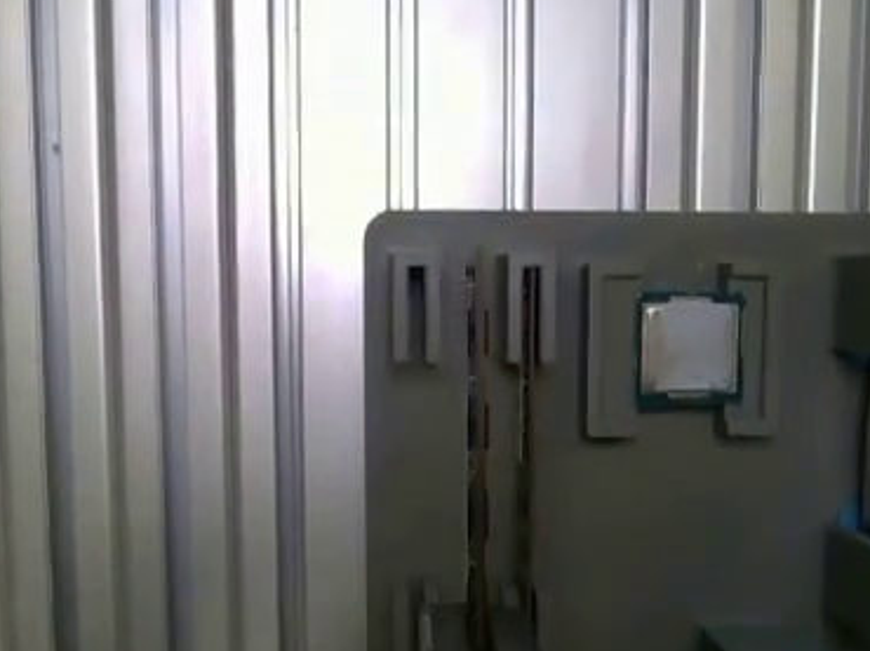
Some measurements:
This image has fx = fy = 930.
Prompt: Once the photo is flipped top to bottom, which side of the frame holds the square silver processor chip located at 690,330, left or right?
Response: Right

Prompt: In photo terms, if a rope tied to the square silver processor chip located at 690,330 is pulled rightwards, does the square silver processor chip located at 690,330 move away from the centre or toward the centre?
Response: Away from the centre

